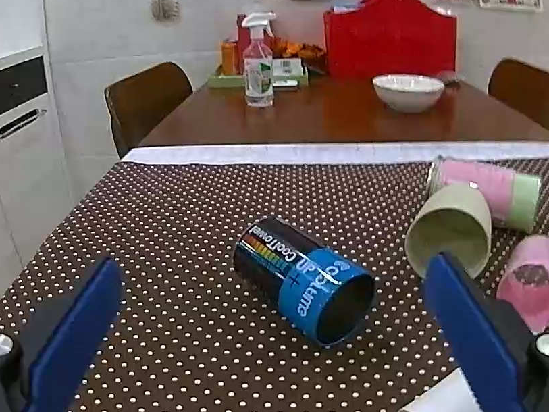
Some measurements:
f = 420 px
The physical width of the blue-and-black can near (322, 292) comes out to 0.062 metres.
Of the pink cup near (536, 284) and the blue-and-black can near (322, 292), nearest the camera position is the blue-and-black can.
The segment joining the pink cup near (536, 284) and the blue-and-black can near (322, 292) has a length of 0.227 metres.
